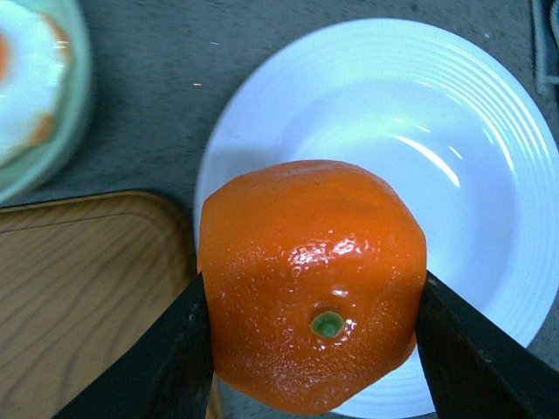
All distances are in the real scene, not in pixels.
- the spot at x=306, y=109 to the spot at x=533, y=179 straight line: 14.7 centimeters
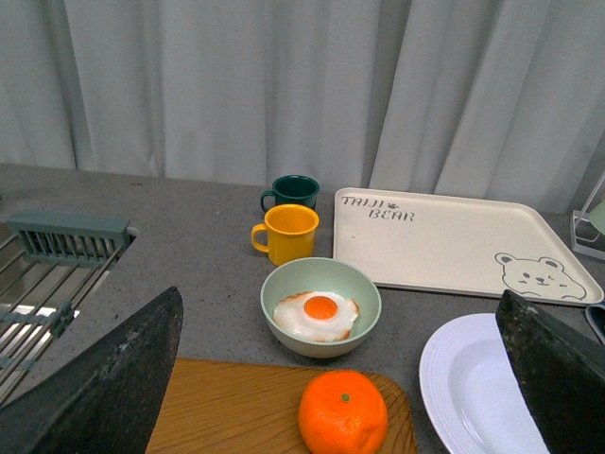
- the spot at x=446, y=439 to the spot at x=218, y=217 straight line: 47.7 centimeters
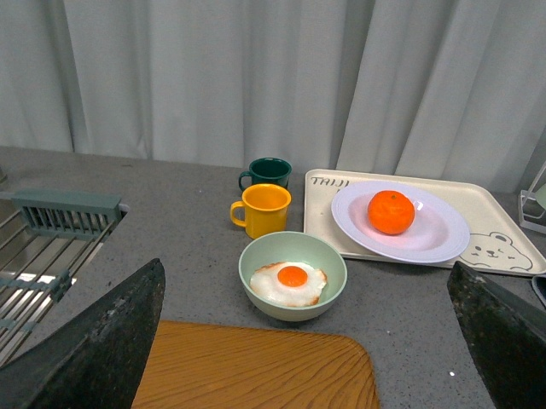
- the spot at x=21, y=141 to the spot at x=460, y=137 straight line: 97.2 centimeters
